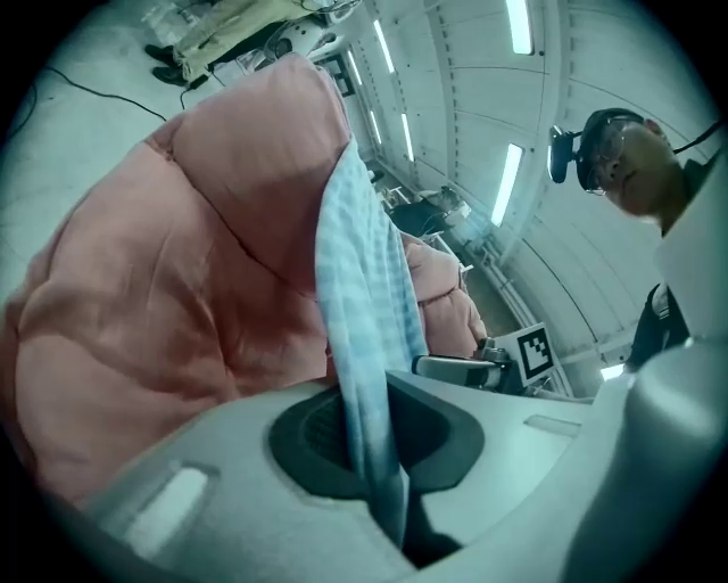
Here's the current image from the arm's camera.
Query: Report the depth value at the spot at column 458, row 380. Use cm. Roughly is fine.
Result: 17 cm
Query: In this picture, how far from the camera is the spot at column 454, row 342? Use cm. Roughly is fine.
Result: 44 cm
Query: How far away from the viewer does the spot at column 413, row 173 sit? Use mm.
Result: 4629 mm
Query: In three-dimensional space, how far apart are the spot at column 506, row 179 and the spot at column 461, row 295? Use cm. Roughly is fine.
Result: 225 cm
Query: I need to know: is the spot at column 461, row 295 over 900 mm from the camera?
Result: no
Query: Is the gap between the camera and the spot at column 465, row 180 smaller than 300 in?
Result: yes
